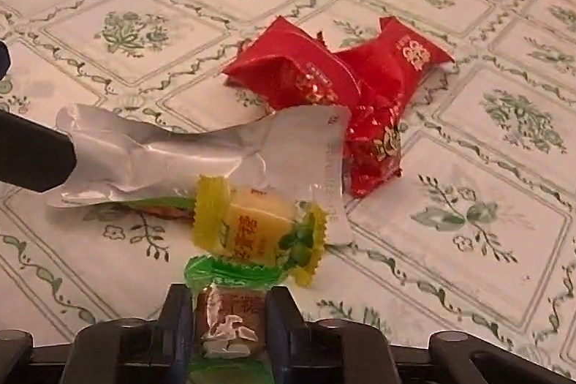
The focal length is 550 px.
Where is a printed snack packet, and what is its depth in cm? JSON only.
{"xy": [248, 225], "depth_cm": 17.5}
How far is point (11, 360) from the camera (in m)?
0.079
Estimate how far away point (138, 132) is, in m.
0.199
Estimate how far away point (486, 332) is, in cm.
16.9
